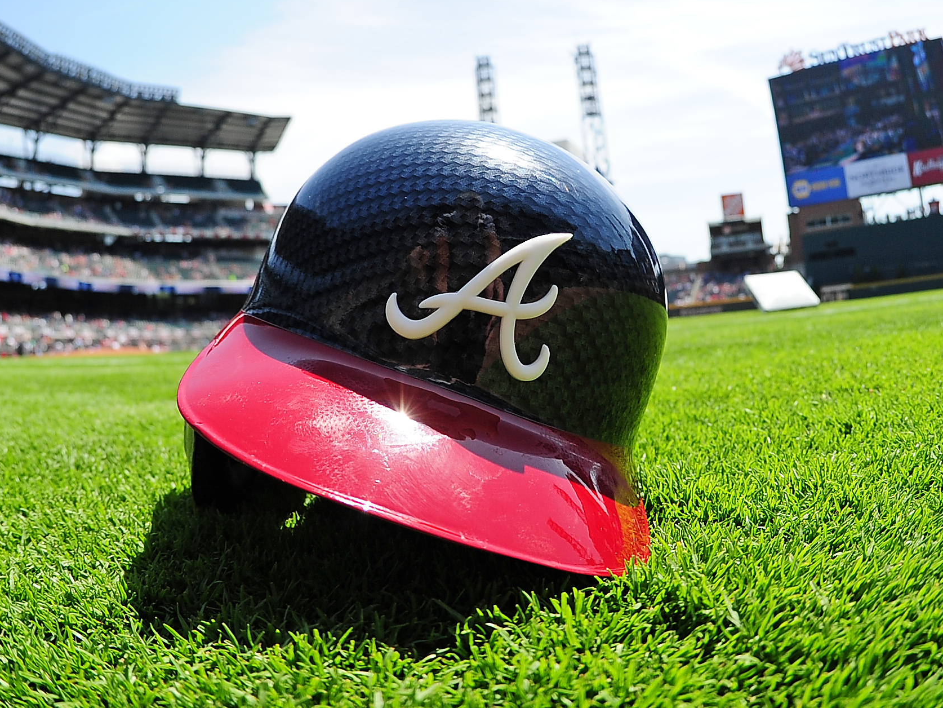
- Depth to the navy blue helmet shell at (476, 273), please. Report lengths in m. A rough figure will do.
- 0.36 m
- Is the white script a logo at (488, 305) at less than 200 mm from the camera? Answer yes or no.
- no
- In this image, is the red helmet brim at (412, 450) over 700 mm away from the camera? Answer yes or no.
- no
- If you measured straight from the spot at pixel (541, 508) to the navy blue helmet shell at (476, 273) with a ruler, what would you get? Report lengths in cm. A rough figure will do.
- 11 cm
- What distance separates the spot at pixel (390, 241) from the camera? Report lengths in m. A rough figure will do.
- 0.38 m
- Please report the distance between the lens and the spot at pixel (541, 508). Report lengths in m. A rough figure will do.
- 0.32 m
